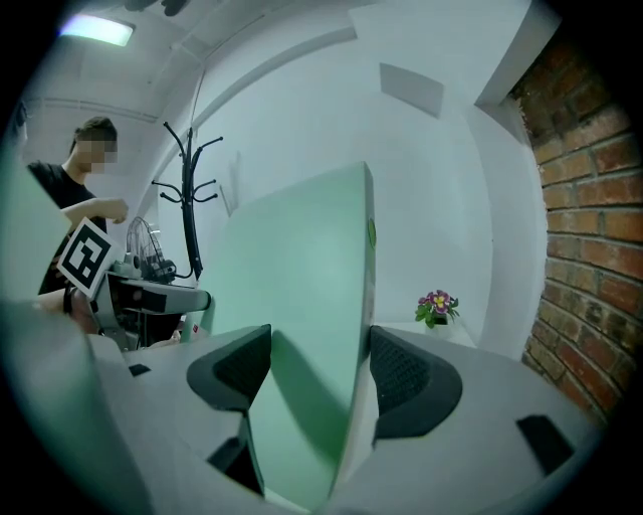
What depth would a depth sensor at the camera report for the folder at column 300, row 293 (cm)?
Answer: Around 10 centimeters.
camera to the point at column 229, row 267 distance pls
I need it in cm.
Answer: Around 14 centimeters.
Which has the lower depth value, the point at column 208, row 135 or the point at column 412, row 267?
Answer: The point at column 412, row 267.
